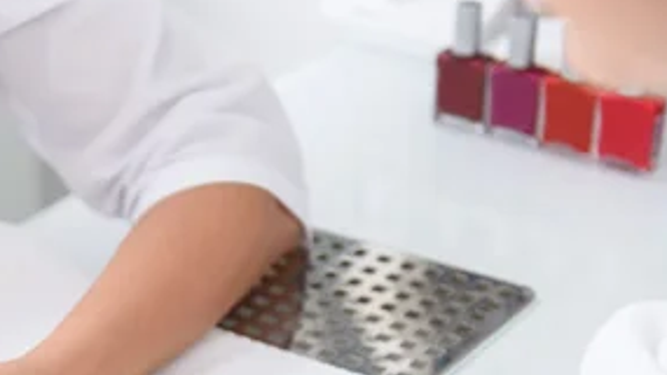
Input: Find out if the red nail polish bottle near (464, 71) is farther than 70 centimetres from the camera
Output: Yep
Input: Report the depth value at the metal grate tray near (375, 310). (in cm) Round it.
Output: 133 centimetres
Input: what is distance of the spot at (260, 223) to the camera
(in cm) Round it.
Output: 134 centimetres
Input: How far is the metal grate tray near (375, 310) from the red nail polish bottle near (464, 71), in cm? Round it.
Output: 22 centimetres
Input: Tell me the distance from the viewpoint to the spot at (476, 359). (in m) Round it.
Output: 1.29 metres
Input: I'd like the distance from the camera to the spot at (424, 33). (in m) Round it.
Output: 1.57 metres
